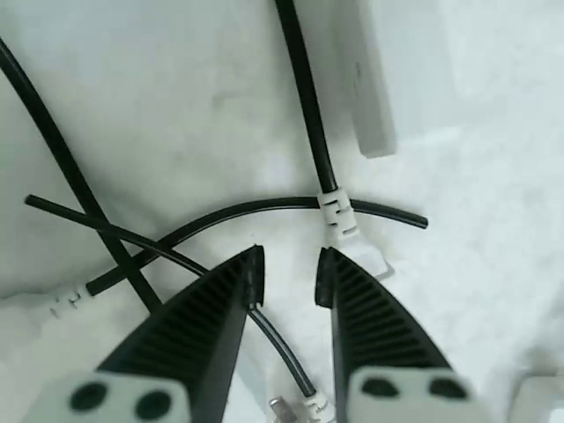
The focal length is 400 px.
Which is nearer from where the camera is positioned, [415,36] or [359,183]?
[415,36]

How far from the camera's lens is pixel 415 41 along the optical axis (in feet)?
0.316

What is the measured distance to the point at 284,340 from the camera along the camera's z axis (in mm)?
149

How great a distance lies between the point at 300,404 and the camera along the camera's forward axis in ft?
0.523

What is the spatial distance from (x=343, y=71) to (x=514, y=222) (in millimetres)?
81

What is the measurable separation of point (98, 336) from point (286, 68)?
0.118 m

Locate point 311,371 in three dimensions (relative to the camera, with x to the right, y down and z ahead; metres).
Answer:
(0.008, 0.062, 0.156)

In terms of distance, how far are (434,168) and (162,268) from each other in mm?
101

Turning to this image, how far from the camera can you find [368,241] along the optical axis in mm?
142

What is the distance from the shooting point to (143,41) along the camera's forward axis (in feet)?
0.399

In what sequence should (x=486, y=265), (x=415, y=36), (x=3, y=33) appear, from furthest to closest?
(x=486, y=265), (x=3, y=33), (x=415, y=36)

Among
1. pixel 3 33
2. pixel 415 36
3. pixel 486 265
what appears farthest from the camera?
pixel 486 265

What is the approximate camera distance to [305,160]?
0.437ft

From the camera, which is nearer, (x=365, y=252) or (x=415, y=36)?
(x=415, y=36)

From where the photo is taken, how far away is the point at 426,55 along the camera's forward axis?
0.097 metres

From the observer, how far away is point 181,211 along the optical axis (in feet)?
0.447

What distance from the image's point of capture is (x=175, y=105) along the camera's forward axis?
0.416 feet

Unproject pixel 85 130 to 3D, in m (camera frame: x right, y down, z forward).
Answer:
(-0.066, -0.026, 0.128)

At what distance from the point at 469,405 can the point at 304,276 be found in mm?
79

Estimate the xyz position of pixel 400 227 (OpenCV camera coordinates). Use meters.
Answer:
(0.039, 0.006, 0.141)

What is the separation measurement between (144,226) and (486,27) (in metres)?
0.129

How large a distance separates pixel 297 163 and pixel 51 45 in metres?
0.083
